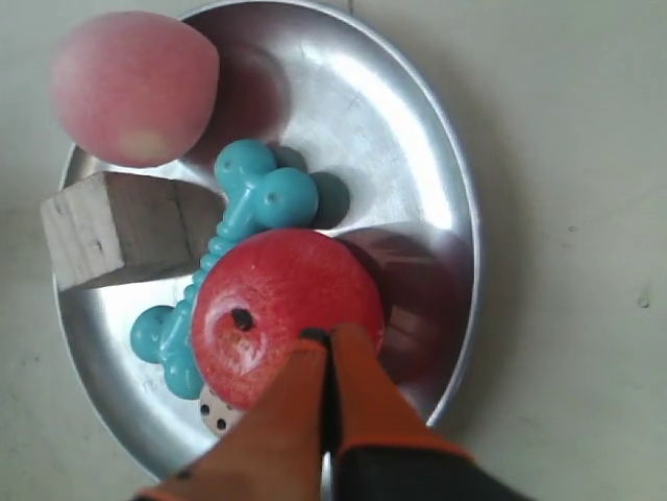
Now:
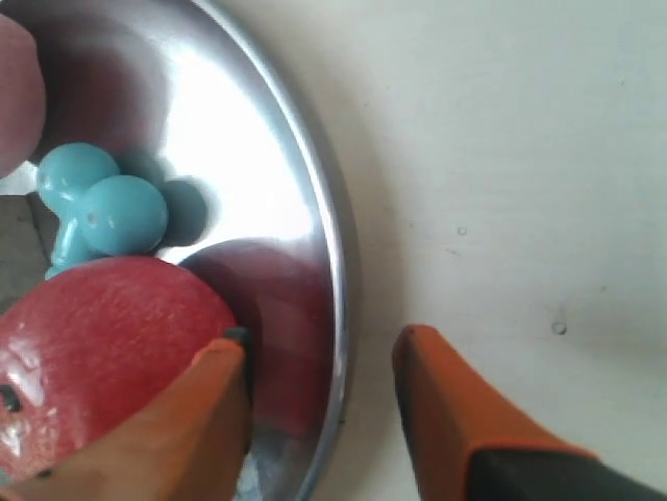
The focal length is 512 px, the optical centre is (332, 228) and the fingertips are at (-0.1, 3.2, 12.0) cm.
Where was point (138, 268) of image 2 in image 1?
[319, 236]
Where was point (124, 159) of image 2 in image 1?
[276, 154]
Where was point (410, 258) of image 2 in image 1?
[529, 250]
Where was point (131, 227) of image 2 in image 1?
[296, 207]
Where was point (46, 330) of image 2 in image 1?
[275, 271]
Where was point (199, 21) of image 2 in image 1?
[352, 41]
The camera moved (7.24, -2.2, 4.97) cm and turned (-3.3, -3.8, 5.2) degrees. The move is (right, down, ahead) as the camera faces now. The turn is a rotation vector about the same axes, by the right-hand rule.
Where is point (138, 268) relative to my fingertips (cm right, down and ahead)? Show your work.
In image 1: (319, 236)
Lens distortion: small
Without the rotation = (319, 236) rotated by (3.3, 3.8, -5.2) degrees = (352, 206)
Parallax in x = 352 - 138 = 214 px
Pixels from centre = 352 - 332 = 20 px
Depth = (focal length * move right - pixels from centre * move ahead) / parallax = (512 * 7.24 - 20 * 4.97) / 214 = (3706.88 - 99.4) / 214 = 3607.48 / 214 = 16.9 cm
Right of the camera = (x - centre x) * depth / focal length = (138 - 332) * 16.9 / 512 = -6.4 cm
Down from the camera = (y - centre y) * depth / focal length = (268 - 228) * 16.9 / 512 = 1.3 cm
From the fingertips = (right, down, depth) - fingertips = (-6.4, 1.3, 16.9) - (-0.1, 3.2, 12.0) = (-6.3, -1.9, 4.9) cm
Would the fingertips close on that exact spot? no
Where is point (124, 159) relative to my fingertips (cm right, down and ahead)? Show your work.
In image 1: (276, 154)
Lens distortion: small
Without the rotation = (276, 154) rotated by (3.3, 3.8, -5.2) degrees = (302, 128)
Parallax in x = 302 - 124 = 178 px
Pixels from centre = 302 - 332 = -30 px
Depth = (focal length * move right - pixels from centre * move ahead) / parallax = (512 * 7.24 - (-30) * 4.97) / 178 = (3706.88 - (-149.1)) / 178 = 3855.98 / 178 = 21.7 cm
Right of the camera = (x - centre x) * depth / focal length = (124 - 332) * 21.7 / 512 = -8.8 cm
Down from the camera = (y - centre y) * depth / focal length = (159 - 228) * 21.7 / 512 = -2.9 cm
From the fingertips = (right, down, depth) - fingertips = (-8.8, -2.9, 21.7) - (-0.1, 3.2, 12.0) = (-8.7, -6.1, 9.7) cm
Would the fingertips close on that exact spot? no
